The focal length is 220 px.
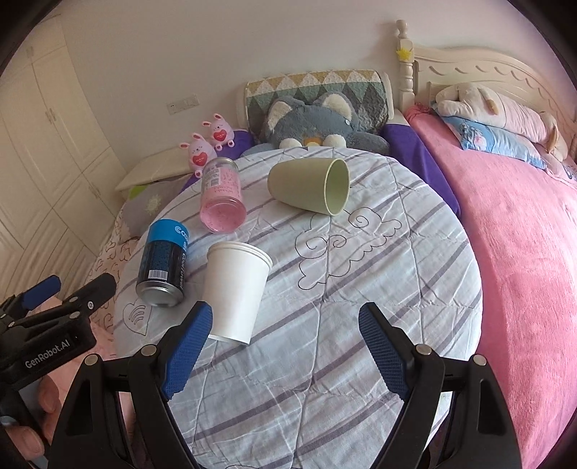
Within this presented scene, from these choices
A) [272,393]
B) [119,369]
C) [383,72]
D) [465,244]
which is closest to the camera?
[119,369]

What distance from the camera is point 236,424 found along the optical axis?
0.164 meters

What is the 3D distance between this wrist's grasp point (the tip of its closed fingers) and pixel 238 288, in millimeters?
90

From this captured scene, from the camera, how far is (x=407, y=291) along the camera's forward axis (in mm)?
216

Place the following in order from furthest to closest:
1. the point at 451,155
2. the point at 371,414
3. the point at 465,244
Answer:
the point at 451,155 > the point at 465,244 > the point at 371,414

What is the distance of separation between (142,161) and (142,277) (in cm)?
175.8

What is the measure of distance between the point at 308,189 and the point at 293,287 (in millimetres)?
125

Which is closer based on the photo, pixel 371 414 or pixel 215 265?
pixel 371 414

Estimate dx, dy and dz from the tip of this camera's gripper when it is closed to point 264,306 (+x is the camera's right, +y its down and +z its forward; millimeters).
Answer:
(-24, 30, 117)

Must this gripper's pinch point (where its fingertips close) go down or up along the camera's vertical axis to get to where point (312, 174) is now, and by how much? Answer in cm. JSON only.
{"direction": "up", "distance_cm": 12.8}

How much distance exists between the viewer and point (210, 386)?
0.194 meters

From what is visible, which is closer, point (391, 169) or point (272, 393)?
point (272, 393)

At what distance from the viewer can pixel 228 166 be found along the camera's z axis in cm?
35.2

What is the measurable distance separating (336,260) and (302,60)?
1.150 m

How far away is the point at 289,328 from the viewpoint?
0.732 feet

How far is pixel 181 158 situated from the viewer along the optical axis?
1243 mm

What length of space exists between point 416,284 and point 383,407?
13.8cm

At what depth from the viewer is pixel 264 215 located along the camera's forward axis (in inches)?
13.40

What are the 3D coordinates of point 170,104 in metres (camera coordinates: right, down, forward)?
(-0.772, -0.969, 1.140)

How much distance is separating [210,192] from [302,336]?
22.5cm

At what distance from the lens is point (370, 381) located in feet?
0.549

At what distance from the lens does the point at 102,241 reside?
149.1 cm

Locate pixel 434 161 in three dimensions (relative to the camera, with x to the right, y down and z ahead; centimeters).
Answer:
(50.9, -29.2, 58.9)

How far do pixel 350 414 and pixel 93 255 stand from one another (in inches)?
83.32

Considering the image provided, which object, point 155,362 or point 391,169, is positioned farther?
point 391,169

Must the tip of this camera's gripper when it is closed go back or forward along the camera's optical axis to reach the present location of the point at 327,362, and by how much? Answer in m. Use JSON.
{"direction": "forward", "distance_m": 0.062}

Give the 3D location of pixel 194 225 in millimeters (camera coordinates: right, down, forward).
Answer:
(-156, -37, 364)
